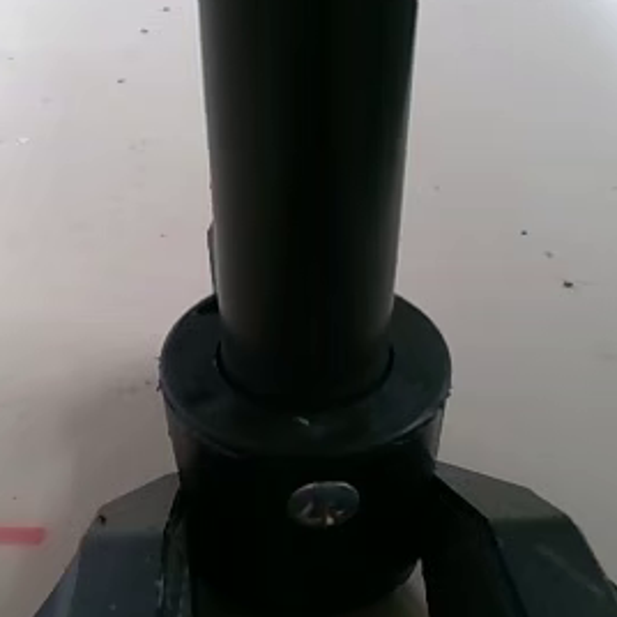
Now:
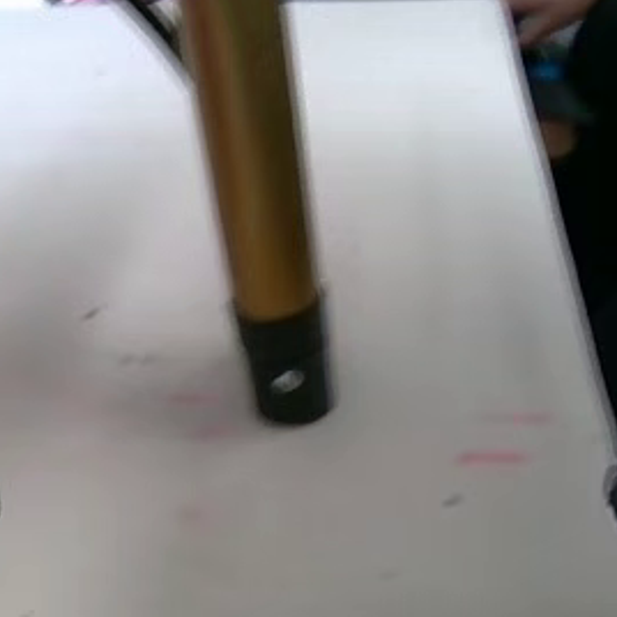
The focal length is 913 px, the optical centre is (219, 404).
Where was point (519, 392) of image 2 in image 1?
out of view
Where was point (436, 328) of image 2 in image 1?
[580, 261]
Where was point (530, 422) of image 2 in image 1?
out of view
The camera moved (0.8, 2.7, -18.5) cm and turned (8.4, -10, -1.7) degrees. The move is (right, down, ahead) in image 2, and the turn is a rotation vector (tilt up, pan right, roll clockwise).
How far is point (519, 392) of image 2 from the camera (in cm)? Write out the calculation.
Match in image 1: out of view, so can't triangulate
Estimated depth ≈ 29.1 cm
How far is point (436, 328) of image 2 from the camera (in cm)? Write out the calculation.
Match in image 1: (580, 261)
Lens distortion: small
Corrected for the turn = (580, 261) rotated by (-8.4, 10, 1.7) degrees = (777, 404)
Parallax in x = 777 - 436 = 341 px
Pixels from centre = 777 - 219 = 558 px
Depth = (focal length × move right - pixels from centre × move ahead) / parallax = (913 × 0.8 - 558 × (-18.5)) / 341 = (730.4 - (-10323)) / 341 = 11053.4 / 341 = 32.4 cm
